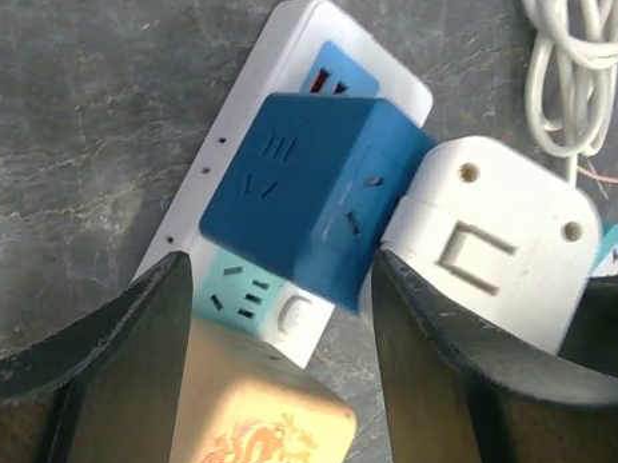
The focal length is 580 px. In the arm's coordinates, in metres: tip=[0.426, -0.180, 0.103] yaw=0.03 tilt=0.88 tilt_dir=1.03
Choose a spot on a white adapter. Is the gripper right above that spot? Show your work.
White adapter: at (499, 236)
Where the gripper would land: (151, 207)
Offset right in the image: about 0.058 m
Offset up in the image: about 0.003 m
Image right, in the arm's axes = (cos(yaw), sin(yaw)) = (cos(0.03), sin(0.03)) = (1.000, 0.030)
Image up, in the arm's axes = (-sin(yaw), cos(yaw)) = (-0.030, 1.000)
Move = offset right * image right + offset up * image up = 0.058 * (1.000, 0.030) + 0.003 * (-0.030, 1.000) = (0.058, 0.005) m
Target = tip + move = (0.426, -0.180) + (0.058, 0.005) = (0.484, -0.175) m
Distance to move = sqrt(0.058^2 + 0.005^2) = 0.058 m
Lined up (within 0.02 m)? 0.058 >= 0.02, so no
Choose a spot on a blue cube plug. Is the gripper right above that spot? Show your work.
Blue cube plug: at (313, 191)
Where the gripper would land: (151, 207)
Offset right in the image: about 0.019 m
Offset up in the image: about 0.015 m
Image right, in the arm's axes = (cos(yaw), sin(yaw)) = (cos(0.03), sin(0.03)) = (1.000, 0.030)
Image up, in the arm's axes = (-sin(yaw), cos(yaw)) = (-0.030, 1.000)
Move = offset right * image right + offset up * image up = 0.019 * (1.000, 0.030) + 0.015 * (-0.030, 1.000) = (0.019, 0.016) m
Target = tip + move = (0.426, -0.180) + (0.019, 0.016) = (0.445, -0.164) m
Distance to move = sqrt(0.019^2 + 0.016^2) = 0.025 m
Lined up (within 0.02 m)? 0.025 >= 0.02, so no
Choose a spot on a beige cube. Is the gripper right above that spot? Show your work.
Beige cube: at (258, 444)
Where the gripper would land: (151, 207)
Offset right in the image: about -0.005 m, ignoring height (the point only appears right of the landing spot because of the viewpoint)
Offset up in the image: about -0.053 m
Image right, in the arm's axes = (cos(yaw), sin(yaw)) = (cos(0.03), sin(0.03)) = (1.000, 0.030)
Image up, in the arm's axes = (-sin(yaw), cos(yaw)) = (-0.030, 1.000)
Move = offset right * image right + offset up * image up = -0.005 * (1.000, 0.030) + (-0.053) * (-0.030, 1.000) = (-0.003, -0.053) m
Target = tip + move = (0.426, -0.180) + (-0.003, -0.053) = (0.423, -0.233) m
Distance to move = sqrt((-0.003)^2 + (-0.053)^2) = 0.053 m
Lined up (within 0.02 m)? 0.053 >= 0.02, so no
